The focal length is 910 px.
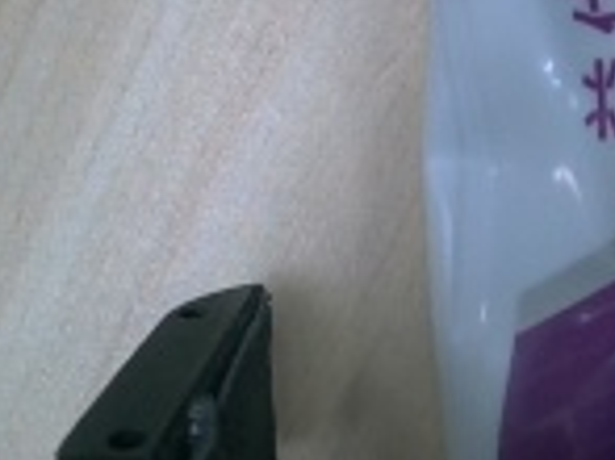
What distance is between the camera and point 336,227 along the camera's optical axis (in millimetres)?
113

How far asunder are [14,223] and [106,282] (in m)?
0.013

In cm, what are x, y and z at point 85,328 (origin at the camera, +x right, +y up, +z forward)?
(-2.7, -1.2, 11.6)

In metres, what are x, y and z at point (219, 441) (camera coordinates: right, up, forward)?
(-0.007, -0.017, 0.075)

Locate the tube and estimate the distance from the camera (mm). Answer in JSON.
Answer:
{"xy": [596, 190], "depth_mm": 87}

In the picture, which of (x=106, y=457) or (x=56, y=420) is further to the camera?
(x=56, y=420)

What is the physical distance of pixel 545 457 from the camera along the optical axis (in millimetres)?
87

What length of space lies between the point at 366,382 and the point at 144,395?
1.71 inches

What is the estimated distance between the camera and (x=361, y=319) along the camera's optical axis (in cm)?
11.3

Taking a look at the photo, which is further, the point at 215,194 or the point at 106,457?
the point at 215,194

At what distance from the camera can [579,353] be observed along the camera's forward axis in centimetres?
8.6

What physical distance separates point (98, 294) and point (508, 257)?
52 mm

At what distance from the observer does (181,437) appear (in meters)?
0.071

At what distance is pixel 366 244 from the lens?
0.370ft

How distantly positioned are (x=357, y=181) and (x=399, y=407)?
0.029 metres

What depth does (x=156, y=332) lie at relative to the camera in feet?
0.285

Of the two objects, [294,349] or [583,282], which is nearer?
[583,282]

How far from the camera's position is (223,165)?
11.4 cm
